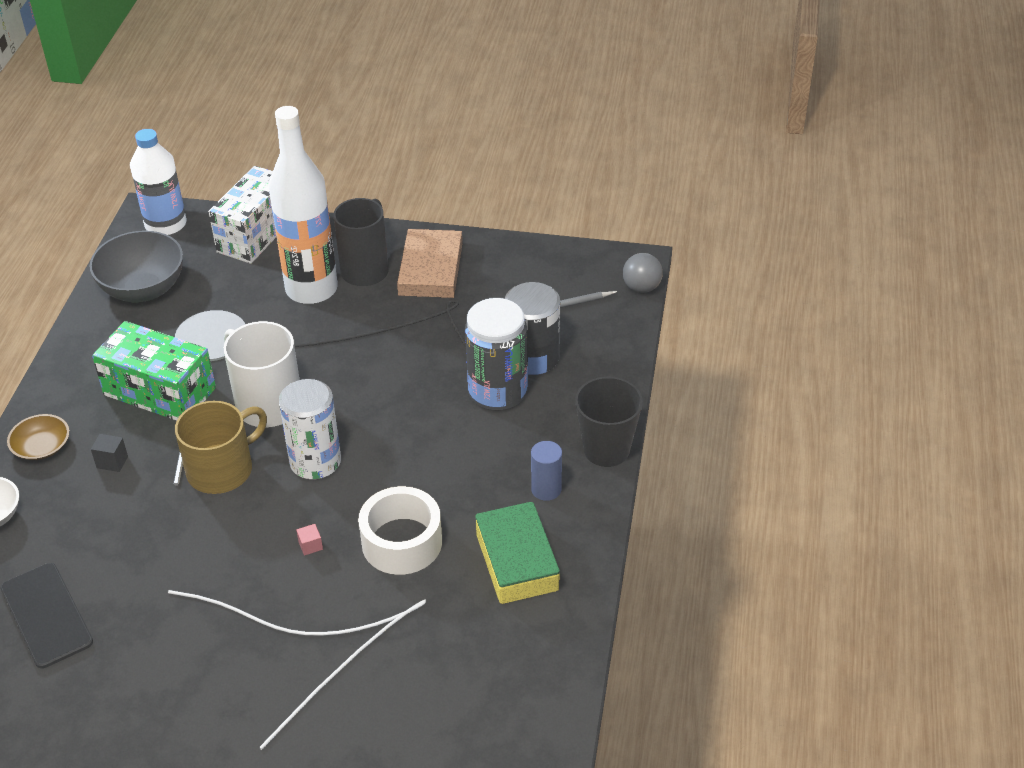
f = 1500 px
The range from the camera to the can seen at (310, 428) is 1.8 meters.
